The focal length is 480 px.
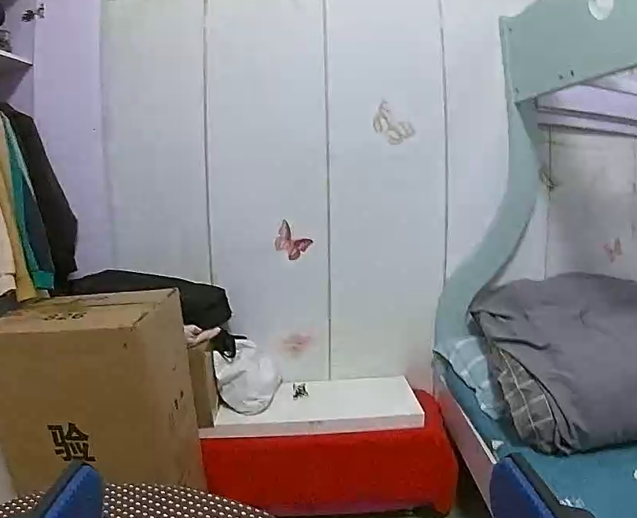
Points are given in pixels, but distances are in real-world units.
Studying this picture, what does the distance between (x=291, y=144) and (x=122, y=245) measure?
667 millimetres

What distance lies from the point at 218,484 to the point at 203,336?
0.46 metres

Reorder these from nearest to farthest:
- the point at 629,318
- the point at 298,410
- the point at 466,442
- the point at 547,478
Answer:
the point at 547,478 < the point at 629,318 < the point at 466,442 < the point at 298,410

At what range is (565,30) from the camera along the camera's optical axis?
1.09 m

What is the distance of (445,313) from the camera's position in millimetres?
1639

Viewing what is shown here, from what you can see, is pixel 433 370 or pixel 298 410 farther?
pixel 433 370

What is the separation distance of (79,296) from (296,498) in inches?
34.59

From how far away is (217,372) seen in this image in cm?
143.3

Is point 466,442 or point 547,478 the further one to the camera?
point 466,442

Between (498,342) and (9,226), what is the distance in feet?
4.59

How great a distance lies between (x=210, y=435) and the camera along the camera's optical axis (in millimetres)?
1341

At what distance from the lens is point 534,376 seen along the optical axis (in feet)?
3.57

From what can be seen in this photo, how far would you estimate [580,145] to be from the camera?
156.8cm

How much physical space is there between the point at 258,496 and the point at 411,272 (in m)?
0.89

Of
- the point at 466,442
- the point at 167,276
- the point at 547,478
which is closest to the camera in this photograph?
the point at 547,478

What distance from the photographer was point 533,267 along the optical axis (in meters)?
1.64

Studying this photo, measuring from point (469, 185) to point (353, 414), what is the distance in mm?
855

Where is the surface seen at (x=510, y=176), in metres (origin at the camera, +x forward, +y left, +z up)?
(1.582, -0.663, 0.300)

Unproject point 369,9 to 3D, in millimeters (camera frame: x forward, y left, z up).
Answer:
(1506, -180, 865)

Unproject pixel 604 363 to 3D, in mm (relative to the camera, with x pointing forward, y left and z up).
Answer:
(1037, -717, -235)

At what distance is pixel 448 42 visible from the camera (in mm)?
1523

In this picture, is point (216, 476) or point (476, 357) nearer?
point (216, 476)

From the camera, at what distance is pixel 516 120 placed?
153.5 centimetres
